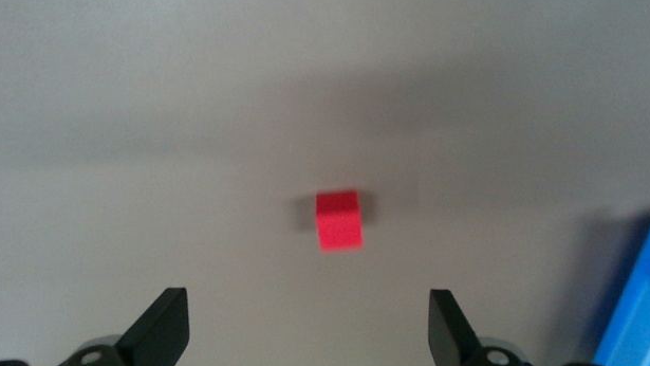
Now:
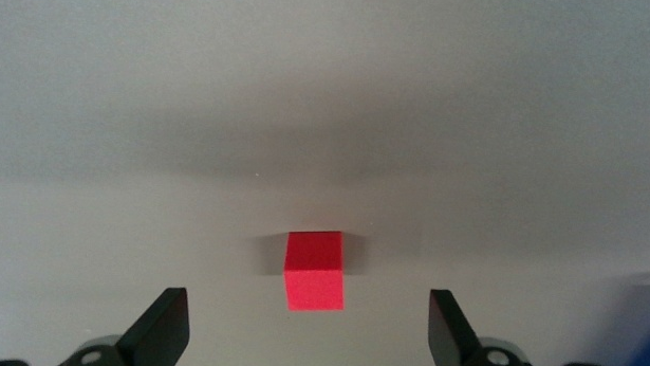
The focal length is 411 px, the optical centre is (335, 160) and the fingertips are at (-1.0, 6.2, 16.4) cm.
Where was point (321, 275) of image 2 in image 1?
[344, 217]
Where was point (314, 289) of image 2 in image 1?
[339, 229]
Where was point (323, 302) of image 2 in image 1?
[347, 240]
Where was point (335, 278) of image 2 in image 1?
[355, 219]
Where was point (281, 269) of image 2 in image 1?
[313, 221]
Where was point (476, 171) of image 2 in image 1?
[462, 133]
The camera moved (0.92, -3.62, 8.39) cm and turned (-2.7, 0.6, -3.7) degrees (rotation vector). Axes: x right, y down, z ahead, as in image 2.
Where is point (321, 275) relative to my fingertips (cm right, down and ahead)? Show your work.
Match in image 1: (344, 217)
Lens distortion: small
Corrected for the turn = (344, 217) rotated by (2.7, -0.6, 3.7) degrees = (337, 198)
Parallax in y = 198 - 275 = -77 px
Pixels from centre = 198 - 160 = 38 px
Depth = (focal length · move down - pixels from centre · move ahead) / parallax = (411 · (-3.62) - 38 · 8.39) / (-77) = (-1487.82 - 318.82) / (-77) = -1806.64 / (-77) = 23.5 cm
Right of the camera = (x - centre x) · depth / focal length = (321 - 335) · 23.5 / 411 = -0.8 cm
Down from the camera = (y - centre y) · depth / focal length = (275 - 160) · 23.5 / 411 = 6.6 cm
From the fingertips = (right, down, depth) - fingertips = (-0.8, 6.6, 23.5) - (-1.0, 6.2, 16.4) = (0.2, 0.4, 7.1) cm
Is that point where the fingertips would close? no
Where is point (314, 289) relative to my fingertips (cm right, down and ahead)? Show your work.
Match in image 1: (339, 229)
Lens distortion: small
Corrected for the turn = (339, 229) rotated by (2.7, -0.6, 3.7) degrees = (331, 209)
Parallax in y = 209 - 289 = -80 px
Pixels from centre = 209 - 160 = 49 px
Depth = (focal length · move down - pixels from centre · move ahead) / parallax = (411 · (-3.62) - 49 · 8.39) / (-80) = (-1487.82 - 411.11) / (-80) = -1898.93 / (-80) = 23.7 cm
Right of the camera = (x - centre x) · depth / focal length = (314 - 335) · 23.7 / 411 = -1.2 cm
Down from the camera = (y - centre y) · depth / focal length = (289 - 160) · 23.7 / 411 = 7.4 cm
From the fingertips = (right, down, depth) - fingertips = (-1.2, 7.4, 23.7) - (-1.0, 6.2, 16.4) = (-0.2, 1.2, 7.3) cm
Is that point where the fingertips would close? no
